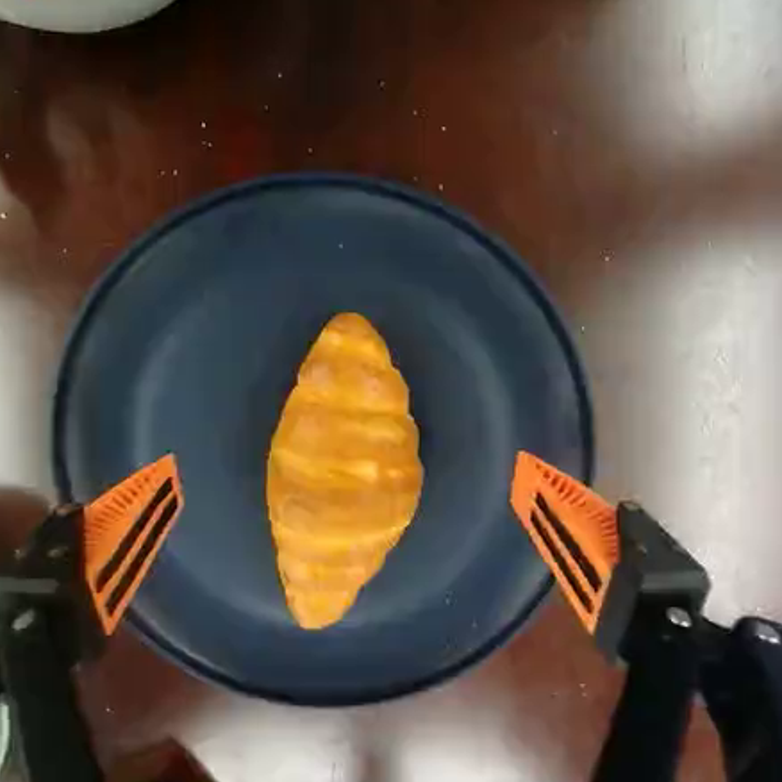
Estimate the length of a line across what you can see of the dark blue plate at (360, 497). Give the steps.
Actual size ~ 25.6 cm
Endpoints: (200, 202), (455, 672)
Size in pixels = sqrt((455 - 200)**2 + (672 - 202)**2) = 535 px
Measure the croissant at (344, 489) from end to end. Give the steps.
Actual size ~ 13.6 cm
Endpoints: (344, 315), (344, 615)
Size in pixels = 615 - 315 = 300 px
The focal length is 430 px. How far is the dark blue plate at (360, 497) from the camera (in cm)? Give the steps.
Depth = focal length * actual size / size in pixels = 430 * 25.6 / 535 = 20.6 cm
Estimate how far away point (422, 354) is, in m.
0.203
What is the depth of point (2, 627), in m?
0.097
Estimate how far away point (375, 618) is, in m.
0.219
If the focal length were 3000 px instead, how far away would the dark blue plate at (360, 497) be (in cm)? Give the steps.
Depth = focal length * actual size / size in pixels = 3000 * 25.6 / 535 = 143.6 cm
